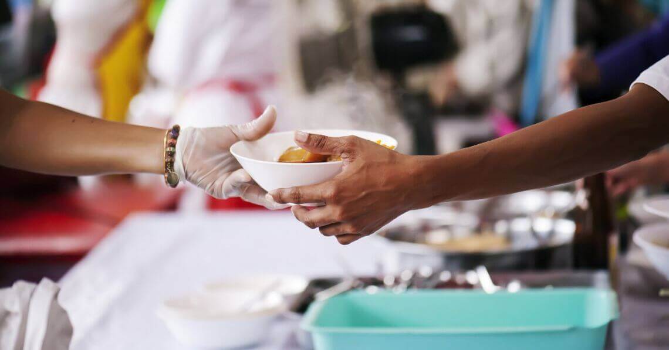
what depth is the white latex glove at
Roughly is fine.
44 in or so.
which is deeper the white ceramic bowl located at <291, 172> or the beaded bracelet
Farther: the beaded bracelet
Please report the distance between the lens and the spot at pixel <83, 127>. Roughly is fine.
Estimated at 44 in.
i need the depth for the spot at pixel <388, 191>
Roughly is fine.
Looks like 37 in.
How much farther away does the spot at pixel <587, 250> sit than the spot at pixel <337, 176>? Roughly is fine.
Close to 13 in.
Report the point-to-point distance between the spot at pixel <587, 250> and the beaded bracelet located at <171, 156>. Roughly is fine.
I'd say 22 in.
